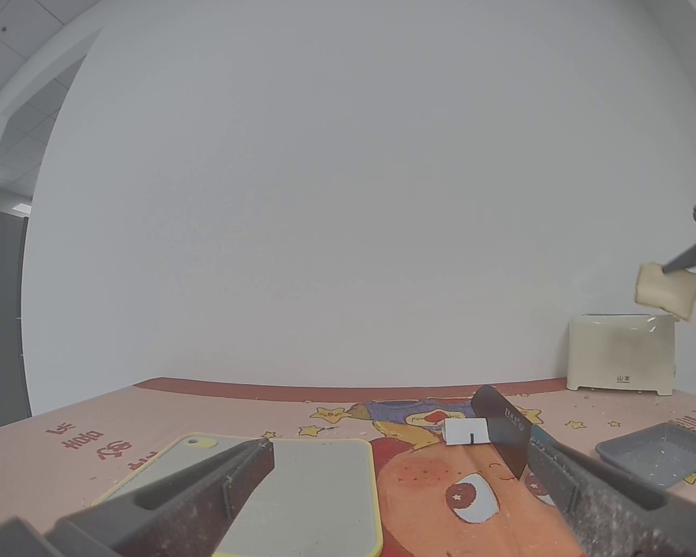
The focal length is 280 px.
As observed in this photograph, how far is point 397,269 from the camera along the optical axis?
0.600 m

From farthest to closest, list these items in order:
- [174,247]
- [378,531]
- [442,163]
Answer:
[174,247]
[442,163]
[378,531]

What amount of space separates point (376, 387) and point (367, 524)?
0.413 metres

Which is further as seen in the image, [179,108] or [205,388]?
[179,108]

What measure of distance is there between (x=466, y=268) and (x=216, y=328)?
23.46 inches

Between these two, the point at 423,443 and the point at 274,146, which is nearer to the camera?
the point at 423,443

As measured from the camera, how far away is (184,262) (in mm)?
662

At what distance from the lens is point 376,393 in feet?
1.749

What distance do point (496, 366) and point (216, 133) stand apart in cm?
90.2

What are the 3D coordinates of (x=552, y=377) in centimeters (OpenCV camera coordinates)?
(47.9, 22.8, 52.0)

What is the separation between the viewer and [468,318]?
0.567 meters

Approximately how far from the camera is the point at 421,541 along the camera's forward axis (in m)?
0.146

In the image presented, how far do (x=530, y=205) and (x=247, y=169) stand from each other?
27.08 inches

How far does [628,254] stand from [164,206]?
124.6 cm

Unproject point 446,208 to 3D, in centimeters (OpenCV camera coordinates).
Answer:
(22.0, -16.4, 60.2)

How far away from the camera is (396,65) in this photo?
2.048 ft

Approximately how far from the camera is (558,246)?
0.555 meters

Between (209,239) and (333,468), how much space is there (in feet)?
1.942

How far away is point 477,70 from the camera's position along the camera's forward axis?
59.7 centimetres

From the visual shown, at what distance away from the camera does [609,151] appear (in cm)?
54.1

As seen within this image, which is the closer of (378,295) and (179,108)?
(378,295)

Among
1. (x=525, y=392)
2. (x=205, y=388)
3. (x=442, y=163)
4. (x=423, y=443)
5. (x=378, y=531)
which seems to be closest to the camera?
(x=378, y=531)

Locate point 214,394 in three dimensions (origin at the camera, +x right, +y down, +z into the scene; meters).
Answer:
(-0.281, 0.229, 0.524)
